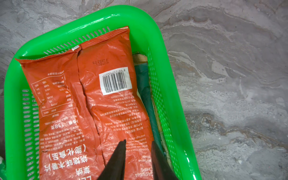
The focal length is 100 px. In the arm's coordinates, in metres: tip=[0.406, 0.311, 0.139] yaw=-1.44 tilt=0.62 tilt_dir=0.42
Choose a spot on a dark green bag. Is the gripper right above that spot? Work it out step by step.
Dark green bag: pixel (145, 87)
Going straight down, the gripper lands at: (147, 129)
Error right in the image ≈ -0.005 m
Error up in the image ≈ 0.063 m
Image right, in the arm's axes = (cos(yaw), sin(yaw)) = (cos(-1.44), sin(-1.44)) = (0.130, -0.991)
Image up, in the arm's axes = (-sin(yaw), cos(yaw)) = (0.991, 0.130)
Move = error right × image right + error up × image up = -0.005 × (0.130, -0.991) + 0.063 × (0.991, 0.130) = (0.062, 0.013) m
Target = tip + move = (0.406, 0.311) + (0.062, 0.013) = (0.468, 0.324) m
Distance to move = √(0.062² + 0.013²) = 0.063 m
Lined up (within 0.02 m)? 0.063 ≥ 0.02, so no
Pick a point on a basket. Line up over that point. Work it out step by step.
Basket: pixel (93, 18)
Going straight down, the gripper lands at: (147, 129)
Error right in the image ≈ -0.074 m
Error up in the image ≈ 0.153 m
Image right, in the arm's axes = (cos(yaw), sin(yaw)) = (cos(-1.44), sin(-1.44)) = (0.130, -0.991)
Image up, in the arm's axes = (-sin(yaw), cos(yaw)) = (0.991, 0.130)
Move = error right × image right + error up × image up = -0.074 × (0.130, -0.991) + 0.153 × (0.991, 0.130) = (0.142, 0.093) m
Target = tip + move = (0.406, 0.311) + (0.142, 0.093) = (0.548, 0.404) m
Distance to move = √(0.142² + 0.093²) = 0.170 m
Already lined up (within 0.02 m)? 0.170 ≥ 0.02, so no
